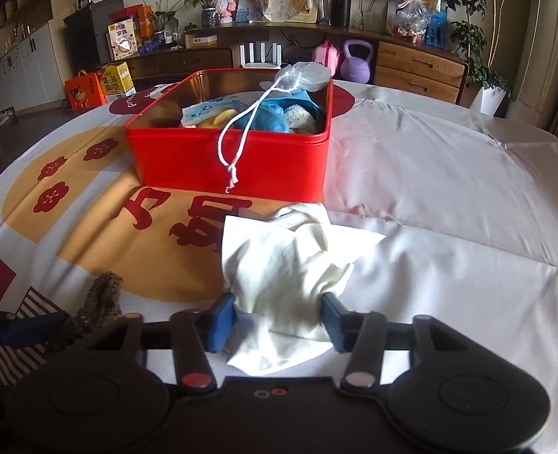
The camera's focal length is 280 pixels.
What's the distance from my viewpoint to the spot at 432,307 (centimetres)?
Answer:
Roughly 16.0 centimetres
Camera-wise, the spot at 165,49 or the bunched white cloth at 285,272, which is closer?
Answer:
The bunched white cloth at 285,272
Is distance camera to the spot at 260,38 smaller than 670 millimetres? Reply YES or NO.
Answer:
NO
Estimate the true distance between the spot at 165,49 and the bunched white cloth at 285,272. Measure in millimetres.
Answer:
Roughly 2034 millimetres
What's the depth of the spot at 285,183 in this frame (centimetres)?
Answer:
Roughly 21.8 centimetres
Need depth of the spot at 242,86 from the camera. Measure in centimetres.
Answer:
Roughly 33.9 centimetres
